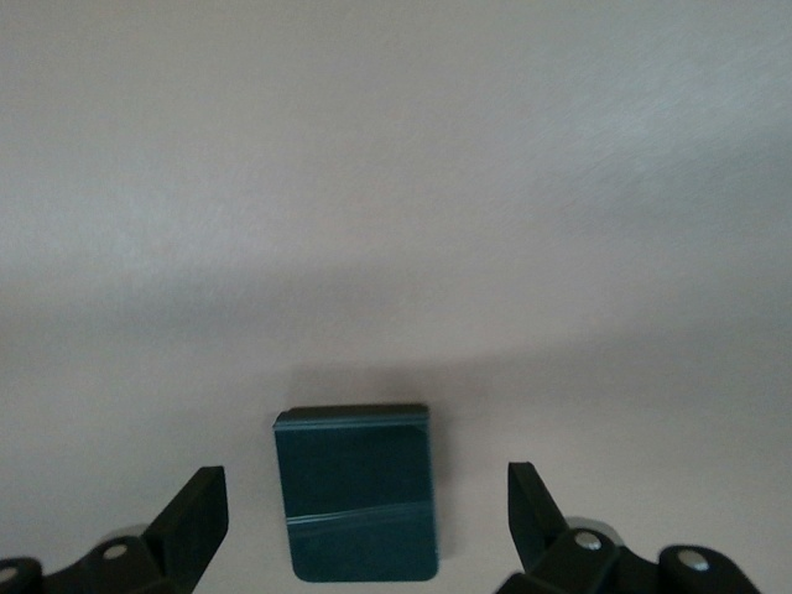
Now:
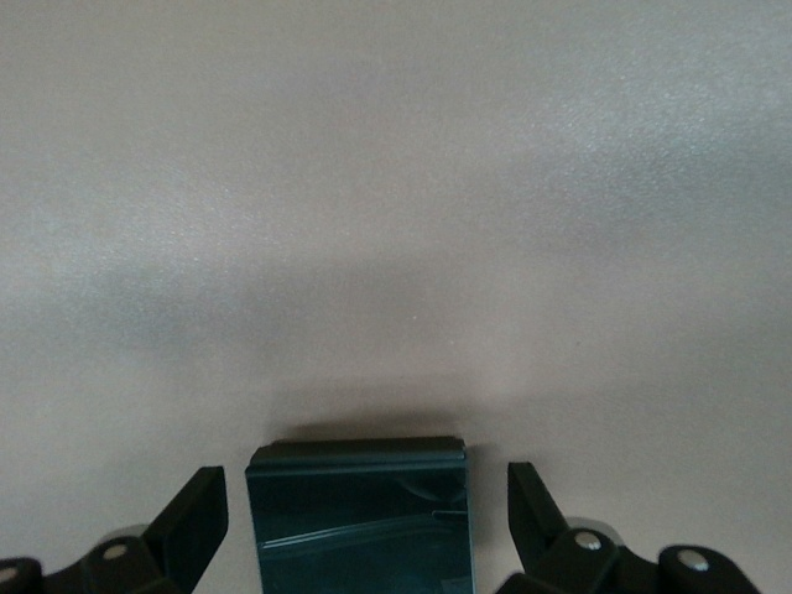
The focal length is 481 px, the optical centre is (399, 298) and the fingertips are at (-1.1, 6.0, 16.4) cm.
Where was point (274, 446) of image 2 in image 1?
[293, 410]
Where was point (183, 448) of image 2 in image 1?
[221, 412]
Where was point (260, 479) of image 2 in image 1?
[286, 432]
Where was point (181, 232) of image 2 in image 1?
[214, 244]
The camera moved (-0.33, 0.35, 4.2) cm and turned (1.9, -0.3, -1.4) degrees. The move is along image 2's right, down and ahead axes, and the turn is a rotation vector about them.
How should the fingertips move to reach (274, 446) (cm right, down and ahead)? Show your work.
Match in image 1: (293, 410)
Lens distortion: small
With the camera's turn undone = (293, 410) rotated by (-1.9, 0.3, 1.4) degrees = (292, 424)
Parallax in y = 424 - 446 = -22 px
Pixels from centre = 424 - 298 = 126 px
Depth = (focal length * move down - pixels from centre * move ahead) / parallax = (481 * 0.35 - 126 * 4.2) / (-22) = (168.35 - 529.2) / (-22) = -360.85 / (-22) = 16.4 cm
Right of the camera = (x - centre x) * depth / focal length = (274 - 399) * 16.4 / 481 = -4.3 cm
Down from the camera = (y - centre y) * depth / focal length = (446 - 298) * 16.4 / 481 = 5.0 cm
From the fingertips = (right, down, depth) - fingertips = (-4.3, 5.0, 16.4) - (-1.1, 6.0, 16.4) = (-3.2, -1.0, 0.0) cm
Would closing now pinch that exact spot? maybe
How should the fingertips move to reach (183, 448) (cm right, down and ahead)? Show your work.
Match in image 1: (221, 412)
Lens distortion: small
With the camera's turn undone = (221, 412) rotated by (-1.9, 0.3, 1.4) degrees = (219, 424)
Parallax in x = 219 - 183 = 36 px
Pixels from centre = 219 - 399 = -180 px
Depth = (focal length * move right - pixels from centre * move ahead) / parallax = (481 * (-0.33) - (-180) * 4.2) / 36 = (-158.73 - (-756)) / 36 = 597.27 / 36 = 16.6 cm
Right of the camera = (x - centre x) * depth / focal length = (183 - 399) * 16.6 / 481 = -7.5 cm
Down from the camera = (y - centre y) * depth / focal length = (448 - 298) * 16.6 / 481 = 5.2 cm
From the fingertips = (right, down, depth) - fingertips = (-7.5, 5.2, 16.6) - (-1.1, 6.0, 16.4) = (-6.4, -0.8, 0.2) cm
Would closing now pinch that exact spot? no
